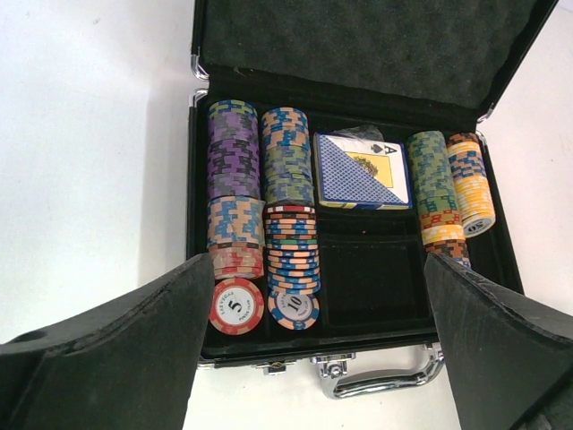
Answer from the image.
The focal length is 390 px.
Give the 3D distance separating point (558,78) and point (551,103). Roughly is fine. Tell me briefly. From point (558,78) to point (551,103) it is 62 millimeters.
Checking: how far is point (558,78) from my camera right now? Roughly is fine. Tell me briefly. The z-distance from the camera to point (558,78) is 533 millimeters.
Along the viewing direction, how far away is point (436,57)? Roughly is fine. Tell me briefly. Point (436,57) appears at a camera distance of 343 millimeters.
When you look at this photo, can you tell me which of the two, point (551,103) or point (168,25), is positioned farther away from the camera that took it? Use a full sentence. Seen from the camera, of point (551,103) and point (168,25) the further one is point (551,103).
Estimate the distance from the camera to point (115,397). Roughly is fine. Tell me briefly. The z-distance from the camera to point (115,397) is 82 millimeters.
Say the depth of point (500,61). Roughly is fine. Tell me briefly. From the lens, point (500,61) is about 358 millimeters away.
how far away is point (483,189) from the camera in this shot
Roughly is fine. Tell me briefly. Measured from the camera, point (483,189) is 349 millimeters away.
